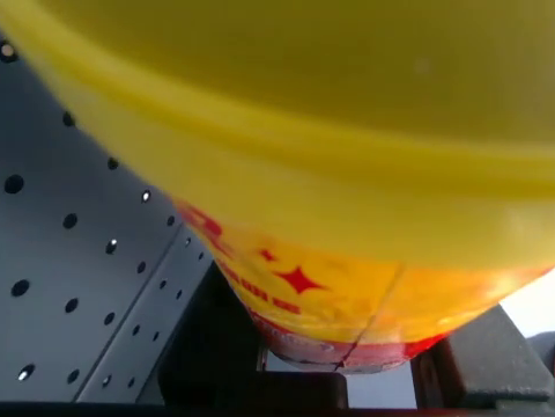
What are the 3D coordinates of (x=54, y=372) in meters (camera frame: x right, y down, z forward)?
(-0.084, 0.062, 0.146)

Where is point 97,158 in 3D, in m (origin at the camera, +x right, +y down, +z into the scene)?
(-0.059, -0.017, 0.129)

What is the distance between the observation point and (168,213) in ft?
0.573

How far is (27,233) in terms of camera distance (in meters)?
0.116

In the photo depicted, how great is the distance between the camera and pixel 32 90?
0.105m

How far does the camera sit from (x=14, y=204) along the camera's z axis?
4.32 inches

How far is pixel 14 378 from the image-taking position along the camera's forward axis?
0.427ft

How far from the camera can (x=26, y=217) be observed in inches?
4.49

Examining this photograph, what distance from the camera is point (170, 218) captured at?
18.1cm

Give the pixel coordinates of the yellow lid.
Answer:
(396, 138)

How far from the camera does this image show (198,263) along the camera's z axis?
0.700 ft
